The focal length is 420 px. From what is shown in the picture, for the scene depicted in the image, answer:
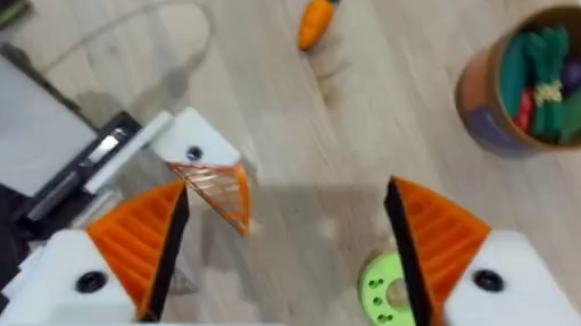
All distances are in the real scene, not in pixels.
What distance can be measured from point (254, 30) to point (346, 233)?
25.2cm

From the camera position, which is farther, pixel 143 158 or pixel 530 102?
pixel 143 158

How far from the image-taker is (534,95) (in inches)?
16.04

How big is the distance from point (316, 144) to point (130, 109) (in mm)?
211

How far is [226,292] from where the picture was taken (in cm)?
45.9

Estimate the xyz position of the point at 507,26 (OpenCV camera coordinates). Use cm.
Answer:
(25.1, -15.8, 49.1)

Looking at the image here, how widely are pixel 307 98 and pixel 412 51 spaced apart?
0.132 metres

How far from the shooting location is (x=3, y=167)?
226 mm

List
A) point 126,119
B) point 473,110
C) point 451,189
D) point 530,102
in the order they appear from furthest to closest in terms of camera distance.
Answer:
point 451,189, point 473,110, point 530,102, point 126,119

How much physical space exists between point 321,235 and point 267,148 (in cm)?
11.5

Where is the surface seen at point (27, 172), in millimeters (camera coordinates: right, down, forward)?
(-154, 5, 240)

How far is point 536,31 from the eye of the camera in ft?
1.366

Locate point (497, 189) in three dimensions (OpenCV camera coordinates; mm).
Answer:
(237, 30, 483)

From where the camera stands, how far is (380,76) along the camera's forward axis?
478 mm

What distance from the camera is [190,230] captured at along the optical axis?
0.459m

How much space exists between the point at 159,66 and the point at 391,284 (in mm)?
357

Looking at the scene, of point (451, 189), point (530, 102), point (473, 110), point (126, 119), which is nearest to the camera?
point (126, 119)

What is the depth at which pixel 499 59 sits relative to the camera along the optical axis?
0.385 m

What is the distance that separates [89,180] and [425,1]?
410mm

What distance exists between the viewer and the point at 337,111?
0.474 meters

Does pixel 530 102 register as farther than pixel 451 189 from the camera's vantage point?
No

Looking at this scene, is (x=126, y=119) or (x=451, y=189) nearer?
(x=126, y=119)

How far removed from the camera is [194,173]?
0.961 ft
